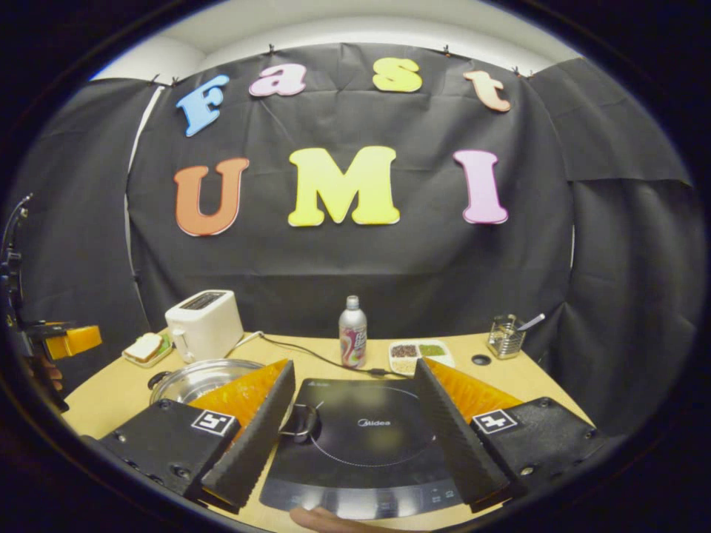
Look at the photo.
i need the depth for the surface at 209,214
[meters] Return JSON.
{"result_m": 0.720}

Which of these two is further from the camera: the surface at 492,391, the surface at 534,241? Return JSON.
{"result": "surface at 534,241"}

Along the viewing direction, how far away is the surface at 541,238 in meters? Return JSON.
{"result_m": 0.688}

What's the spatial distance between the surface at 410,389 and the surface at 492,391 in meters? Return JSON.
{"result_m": 0.359}

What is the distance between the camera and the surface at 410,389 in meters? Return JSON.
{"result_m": 0.389}

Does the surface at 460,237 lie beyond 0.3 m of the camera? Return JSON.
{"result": true}

